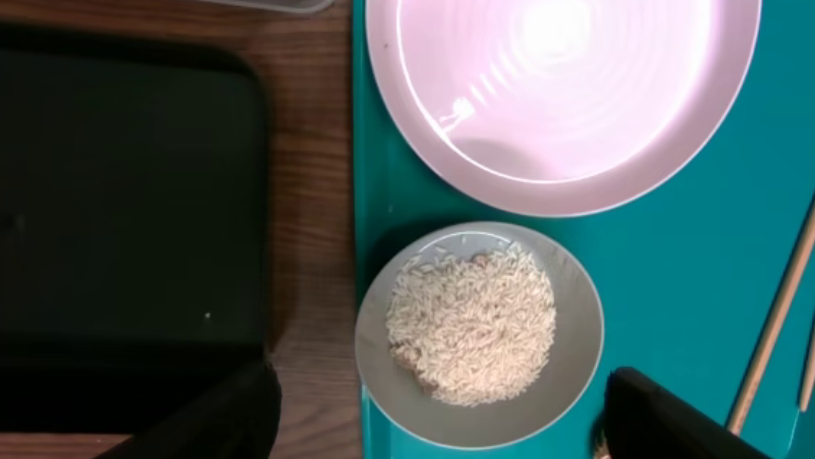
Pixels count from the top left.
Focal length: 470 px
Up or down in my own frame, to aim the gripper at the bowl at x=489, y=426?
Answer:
down
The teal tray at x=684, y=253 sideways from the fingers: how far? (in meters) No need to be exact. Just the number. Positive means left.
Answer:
-0.14
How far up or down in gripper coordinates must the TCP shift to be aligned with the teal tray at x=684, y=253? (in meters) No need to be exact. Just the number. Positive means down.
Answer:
0.07
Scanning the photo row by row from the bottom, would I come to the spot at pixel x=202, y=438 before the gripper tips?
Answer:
yes
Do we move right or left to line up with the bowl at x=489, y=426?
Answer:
right
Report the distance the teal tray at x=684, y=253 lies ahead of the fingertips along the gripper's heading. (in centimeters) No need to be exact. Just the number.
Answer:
17
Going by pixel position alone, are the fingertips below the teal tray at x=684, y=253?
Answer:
yes
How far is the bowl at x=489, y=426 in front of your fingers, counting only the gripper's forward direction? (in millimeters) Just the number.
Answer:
103
